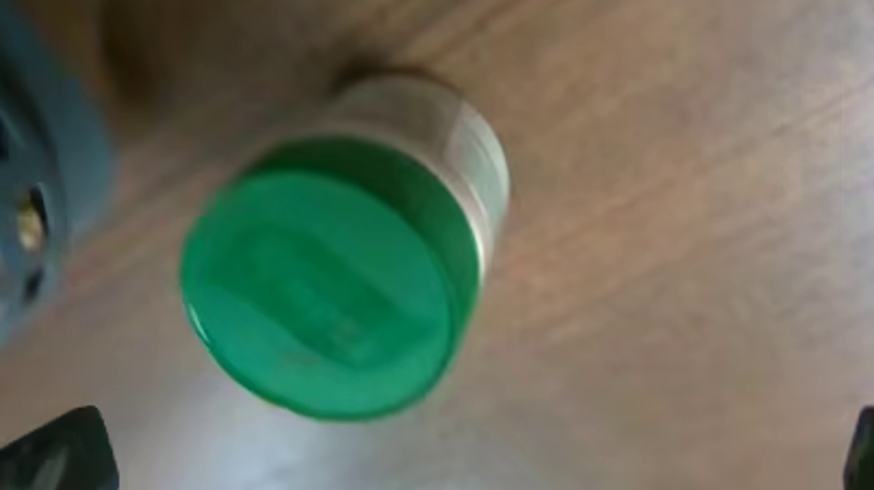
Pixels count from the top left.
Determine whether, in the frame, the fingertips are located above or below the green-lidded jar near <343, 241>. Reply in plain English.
In the frame, the fingertips are below the green-lidded jar near <343, 241>.
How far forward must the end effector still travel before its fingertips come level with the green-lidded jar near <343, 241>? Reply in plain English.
The green-lidded jar near <343, 241> is 6.0cm ahead.
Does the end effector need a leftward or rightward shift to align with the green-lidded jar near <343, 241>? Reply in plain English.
Left, no doubt.
